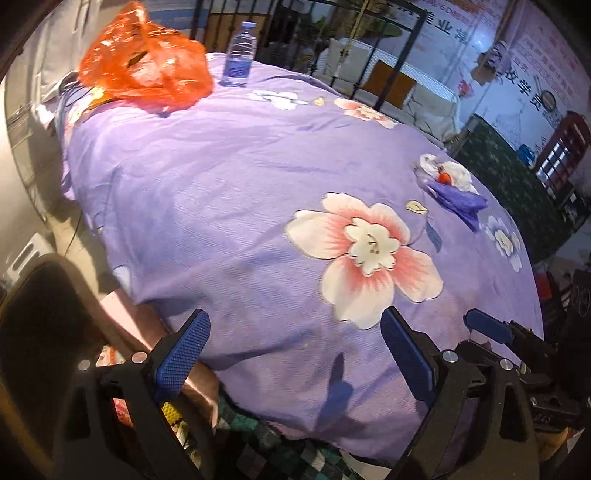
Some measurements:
[request] please estimate depth for pixel (241, 226)
Answer in meters. Return JSON.
[reply] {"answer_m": 0.182}
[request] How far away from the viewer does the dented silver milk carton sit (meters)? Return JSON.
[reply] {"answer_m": null}
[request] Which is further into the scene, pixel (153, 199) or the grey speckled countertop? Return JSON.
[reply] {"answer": null}
[request] If I'm looking through this camera, how far away is the crumpled purple wrapper (meters)? Return JSON.
[reply] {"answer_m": 0.314}
